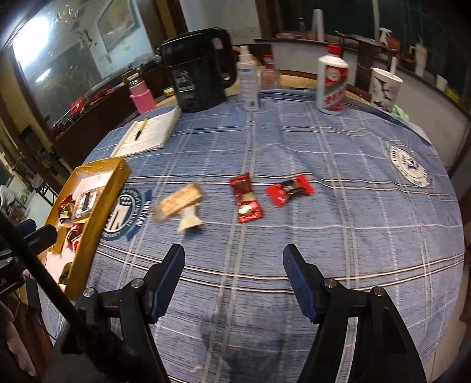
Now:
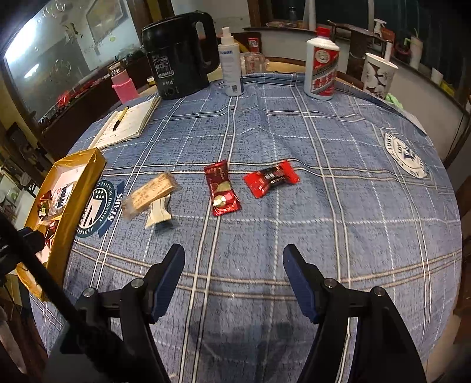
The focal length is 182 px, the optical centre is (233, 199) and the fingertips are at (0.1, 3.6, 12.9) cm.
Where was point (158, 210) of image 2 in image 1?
[189, 217]
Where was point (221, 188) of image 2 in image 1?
[245, 198]
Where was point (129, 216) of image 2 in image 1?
[159, 221]
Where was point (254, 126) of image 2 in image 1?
[273, 142]
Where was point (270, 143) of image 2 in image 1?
[287, 157]
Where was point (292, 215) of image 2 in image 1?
[307, 222]
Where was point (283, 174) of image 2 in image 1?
[299, 186]
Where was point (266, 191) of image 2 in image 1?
[285, 201]
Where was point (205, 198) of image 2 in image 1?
[231, 207]
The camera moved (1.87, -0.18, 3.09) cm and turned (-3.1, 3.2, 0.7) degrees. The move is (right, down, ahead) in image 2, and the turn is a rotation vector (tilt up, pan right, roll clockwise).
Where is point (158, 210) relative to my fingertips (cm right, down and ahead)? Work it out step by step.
In image 1: (189, 217)
Lens distortion: too large to triangulate
Depth by eye ≈ 19.8 cm
Right of the camera ≈ -8.7 cm
Down from the camera ≈ 1.4 cm
Offset = (right, down, depth) - fingertips = (-8.7, 1.4, 19.8) - (0.1, 3.6, 12.9) = (-8.8, -2.2, 6.9) cm
If I closed now, would that point be between the fingertips? no
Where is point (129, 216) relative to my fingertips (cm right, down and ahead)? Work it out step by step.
In image 1: (159, 221)
Lens distortion: too large to triangulate
Depth by eye ≈ 23.0 cm
Right of the camera ≈ -15.0 cm
Down from the camera ≈ 2.5 cm
Offset = (right, down, depth) - fingertips = (-15.0, 2.5, 23.0) - (0.1, 3.6, 12.9) = (-15.1, -1.1, 10.1) cm
If I closed now, would that point be between the fingertips? no
